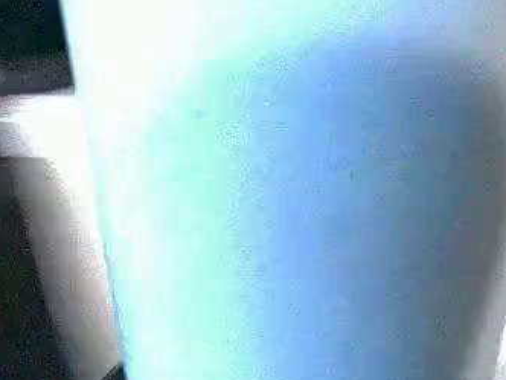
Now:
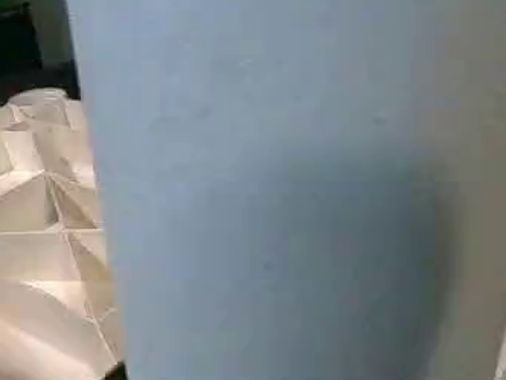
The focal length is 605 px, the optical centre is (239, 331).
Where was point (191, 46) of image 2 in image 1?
out of view
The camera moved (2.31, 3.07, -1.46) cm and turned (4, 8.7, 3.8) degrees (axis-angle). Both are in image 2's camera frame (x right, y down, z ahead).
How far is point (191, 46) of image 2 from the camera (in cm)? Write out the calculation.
Match in image 1: out of view, so can't triangulate
Depth ≈ 4.1 cm
